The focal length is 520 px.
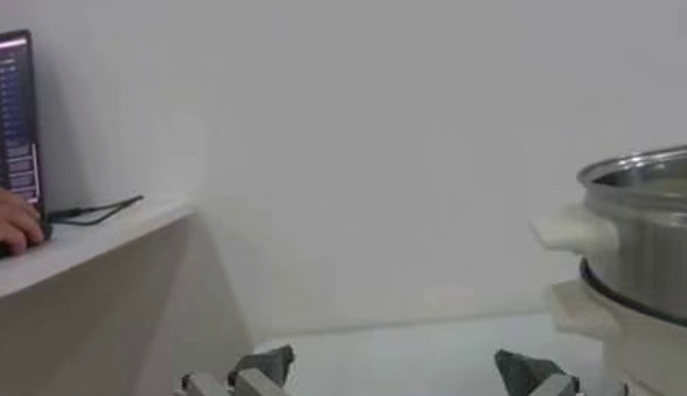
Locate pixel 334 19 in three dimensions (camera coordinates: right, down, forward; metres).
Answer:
(-0.010, -0.226, 0.682)

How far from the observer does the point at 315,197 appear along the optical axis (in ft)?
2.339

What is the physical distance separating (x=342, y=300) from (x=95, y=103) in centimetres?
44.3

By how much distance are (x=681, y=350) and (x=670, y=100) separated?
44.7 centimetres

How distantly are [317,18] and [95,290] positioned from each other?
51.0cm

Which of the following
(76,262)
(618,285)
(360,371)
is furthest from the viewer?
(360,371)

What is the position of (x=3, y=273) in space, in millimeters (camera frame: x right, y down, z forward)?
(-289, 65, 456)

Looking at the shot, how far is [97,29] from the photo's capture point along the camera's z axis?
0.747 metres

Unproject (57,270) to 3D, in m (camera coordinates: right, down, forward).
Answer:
(-0.269, 0.069, 0.502)

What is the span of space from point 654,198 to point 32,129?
748 millimetres

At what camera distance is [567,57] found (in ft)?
2.076

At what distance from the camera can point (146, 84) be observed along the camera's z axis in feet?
2.434

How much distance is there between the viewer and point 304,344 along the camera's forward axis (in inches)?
27.37

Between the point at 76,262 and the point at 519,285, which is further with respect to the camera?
the point at 519,285

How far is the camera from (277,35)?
69.8 centimetres

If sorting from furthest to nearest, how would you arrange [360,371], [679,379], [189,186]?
[189,186] > [360,371] > [679,379]

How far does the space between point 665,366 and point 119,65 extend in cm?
73.1

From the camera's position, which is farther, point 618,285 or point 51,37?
point 51,37

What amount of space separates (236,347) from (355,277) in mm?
210

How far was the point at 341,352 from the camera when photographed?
65.5cm

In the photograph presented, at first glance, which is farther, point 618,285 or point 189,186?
point 189,186

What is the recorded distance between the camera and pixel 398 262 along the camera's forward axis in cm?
70.2

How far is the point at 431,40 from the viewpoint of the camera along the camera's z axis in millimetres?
662
